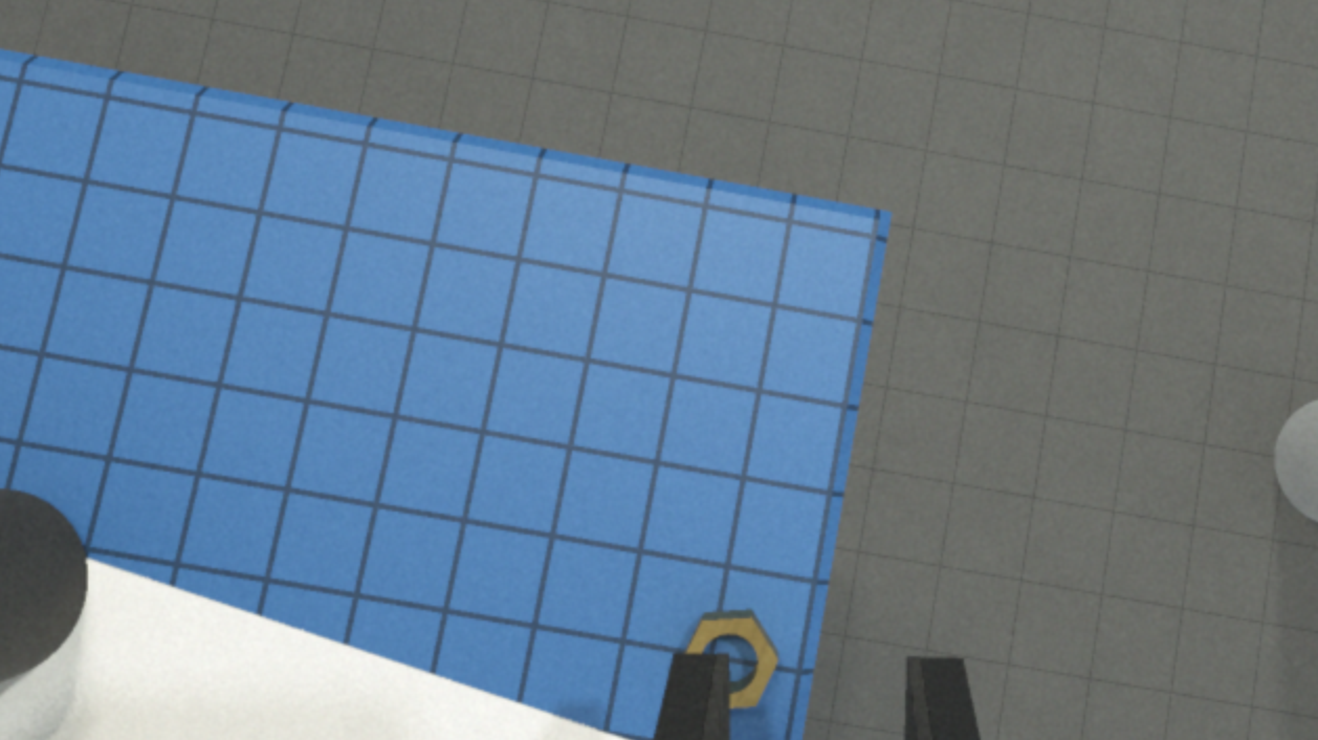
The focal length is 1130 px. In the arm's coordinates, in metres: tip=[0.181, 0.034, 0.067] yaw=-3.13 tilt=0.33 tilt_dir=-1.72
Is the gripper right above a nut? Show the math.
Nut: pixel (755, 636)
Where the gripper would land: (798, 608)
Offset right in the image ≈ -0.006 m
Offset up in the image ≈ -0.003 m
Image right, in the arm's axes = (cos(yaw), sin(yaw)) = (cos(-3.13), sin(-3.13)) = (-1.000, -0.012)
Image up, in the arm's axes = (-sin(yaw), cos(yaw)) = (0.012, -1.000)
Move = offset right × image right + offset up × image up = -0.006 × (-1.000, -0.012) + (-0.003) × (0.012, -1.000) = (0.006, 0.003) m
Target = tip + move = (0.181, 0.034) + (0.006, 0.003) = (0.187, 0.037) m
Distance to move = √(0.006² + 0.003²) = 0.007 m
Lined up (within 0.02 m)? 0.007 < 0.02, so yes
